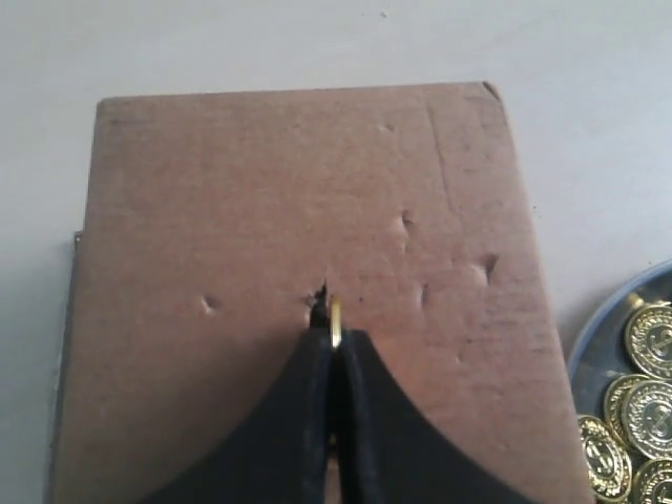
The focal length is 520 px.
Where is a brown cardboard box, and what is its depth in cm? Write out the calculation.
Location: (211, 210)
Endpoints: (75, 293), (544, 293)
Apparent span = 544 - 75 = 469 px
Actual span ≈ 13.4 cm
Distance = focal length * actual span / apparent span = 520 * 13.4 / 469 = 14.9 cm
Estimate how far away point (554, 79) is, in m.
0.309
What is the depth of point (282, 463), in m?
0.067
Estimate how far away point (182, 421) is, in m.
0.136
